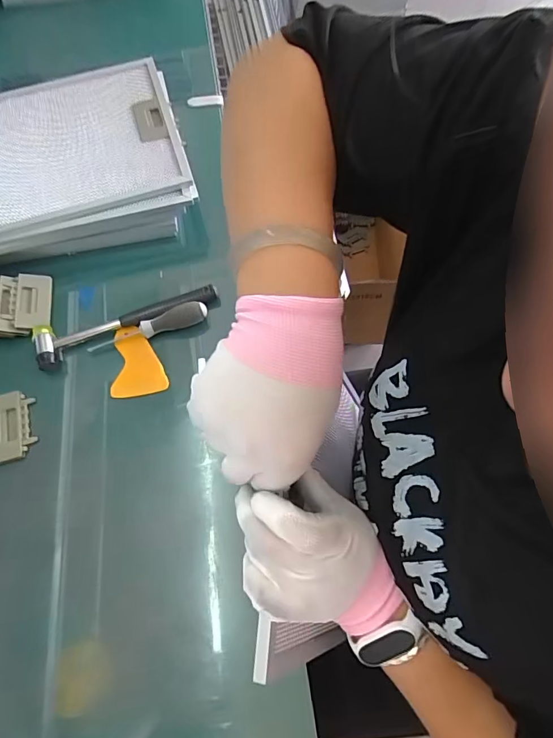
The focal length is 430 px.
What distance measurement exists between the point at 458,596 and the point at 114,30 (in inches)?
41.68

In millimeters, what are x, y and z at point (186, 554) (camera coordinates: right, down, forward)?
(-98, 203, 473)

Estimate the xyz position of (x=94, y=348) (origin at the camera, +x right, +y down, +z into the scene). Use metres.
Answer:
(-0.236, -0.027, 0.560)

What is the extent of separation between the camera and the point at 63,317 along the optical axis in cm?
71.6

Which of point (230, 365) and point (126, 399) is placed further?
point (126, 399)

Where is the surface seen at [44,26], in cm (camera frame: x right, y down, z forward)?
(-44.8, -66.1, 83.6)

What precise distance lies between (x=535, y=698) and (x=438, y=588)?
76 millimetres

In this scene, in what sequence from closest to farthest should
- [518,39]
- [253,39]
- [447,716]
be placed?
[518,39]
[447,716]
[253,39]

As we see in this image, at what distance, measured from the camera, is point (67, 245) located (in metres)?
0.612

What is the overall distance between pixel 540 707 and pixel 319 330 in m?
0.250

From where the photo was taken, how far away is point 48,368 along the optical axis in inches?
21.50

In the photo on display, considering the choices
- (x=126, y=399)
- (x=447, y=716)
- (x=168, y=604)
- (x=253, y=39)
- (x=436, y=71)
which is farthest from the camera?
(x=253, y=39)

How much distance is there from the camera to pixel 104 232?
1.984 feet

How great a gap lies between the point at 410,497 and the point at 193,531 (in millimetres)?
271

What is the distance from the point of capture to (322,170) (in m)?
0.298

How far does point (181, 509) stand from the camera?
493 mm

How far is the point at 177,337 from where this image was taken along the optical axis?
58.2cm

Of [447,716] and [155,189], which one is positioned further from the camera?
[155,189]

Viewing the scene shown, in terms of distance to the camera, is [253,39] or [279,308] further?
[253,39]

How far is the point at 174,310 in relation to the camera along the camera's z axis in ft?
1.846

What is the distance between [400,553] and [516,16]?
0.325m

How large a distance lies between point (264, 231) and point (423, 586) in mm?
245

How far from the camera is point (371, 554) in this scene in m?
0.300
